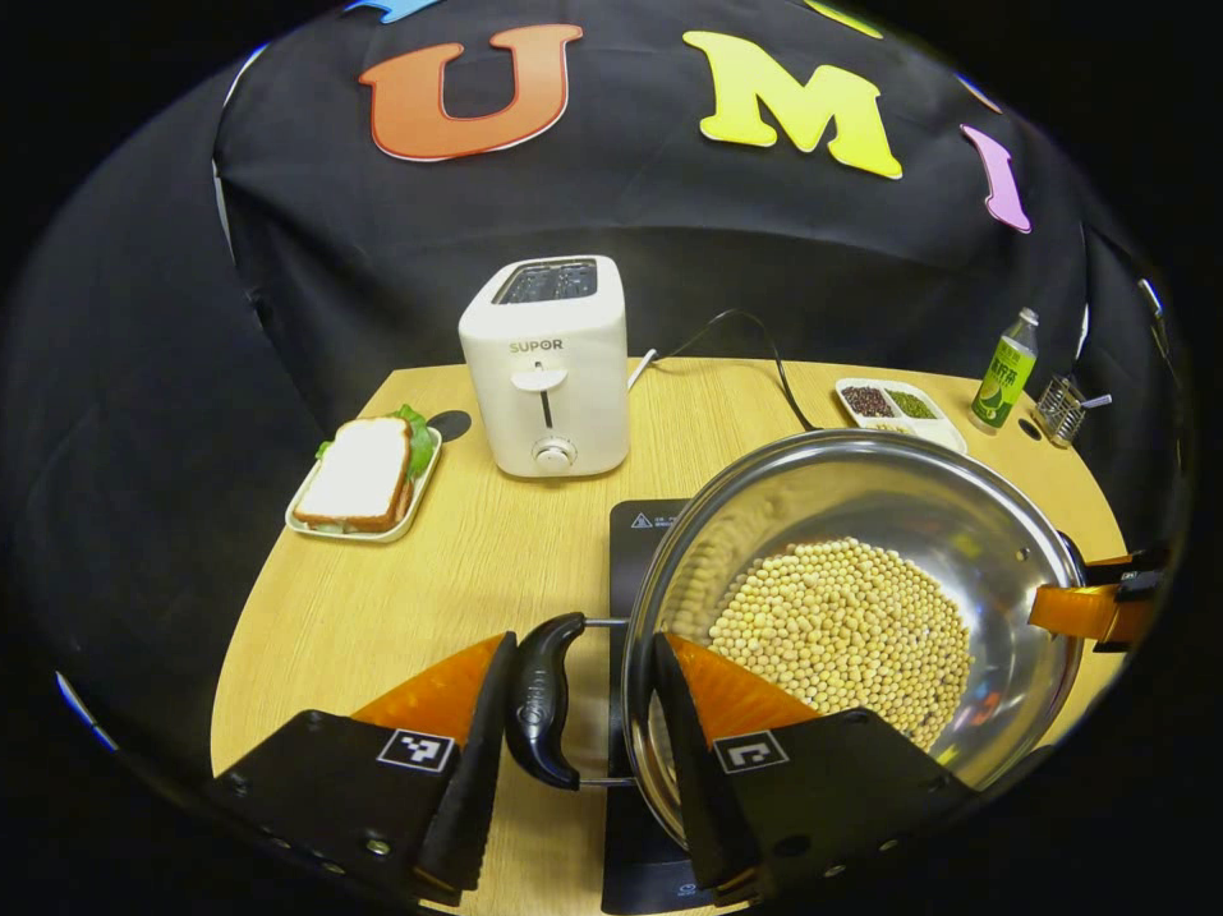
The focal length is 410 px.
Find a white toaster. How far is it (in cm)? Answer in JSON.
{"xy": [541, 323], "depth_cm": 24.4}
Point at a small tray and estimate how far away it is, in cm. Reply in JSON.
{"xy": [302, 528], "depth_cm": 27.9}
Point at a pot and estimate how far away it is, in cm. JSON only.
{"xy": [876, 487], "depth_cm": 19.9}
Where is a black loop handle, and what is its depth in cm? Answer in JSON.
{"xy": [534, 719], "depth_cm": 10.0}
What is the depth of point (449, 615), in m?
0.250
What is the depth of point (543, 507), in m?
0.325
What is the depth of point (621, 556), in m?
0.237
